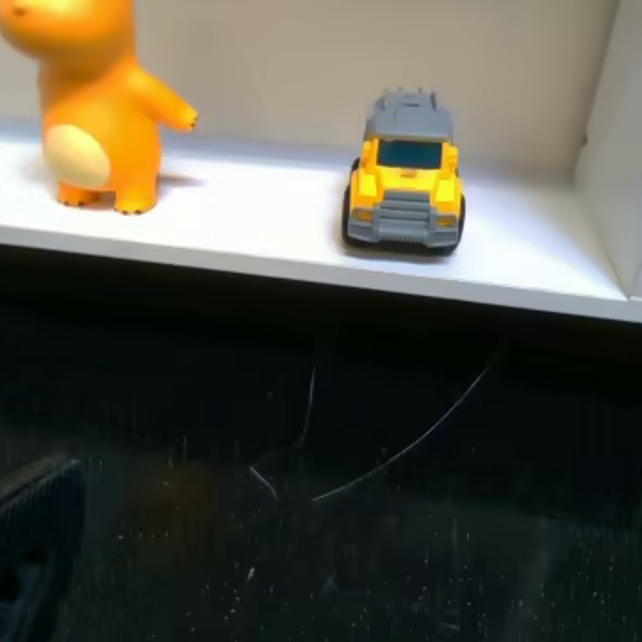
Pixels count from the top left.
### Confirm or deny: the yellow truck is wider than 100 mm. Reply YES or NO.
NO

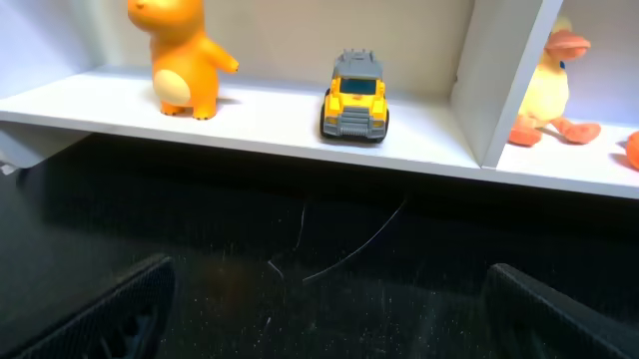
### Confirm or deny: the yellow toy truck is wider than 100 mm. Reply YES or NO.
NO

